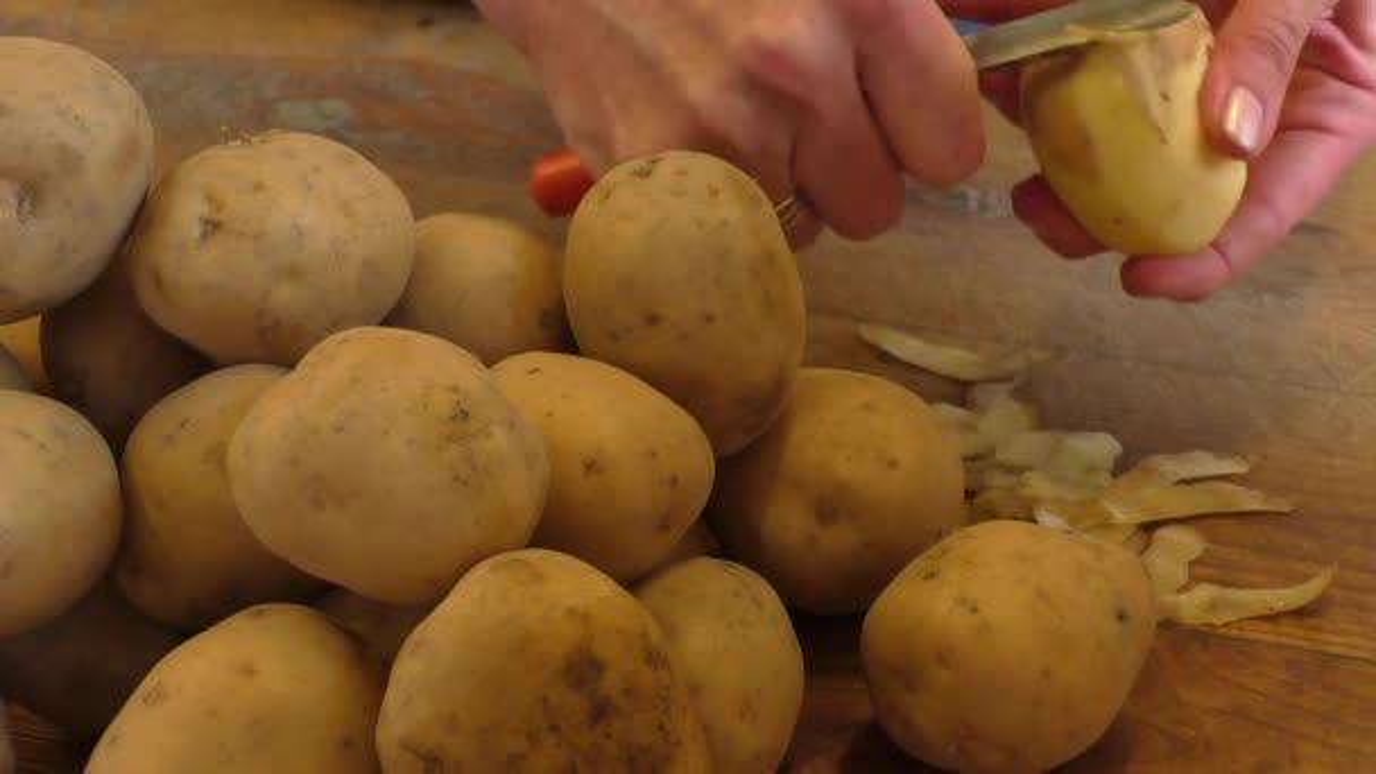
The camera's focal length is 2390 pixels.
The potato at (388,465) width?
Answer: 68 mm.
I want to know how far the potato at (388,465) is from the camera.
Answer: 593 mm.
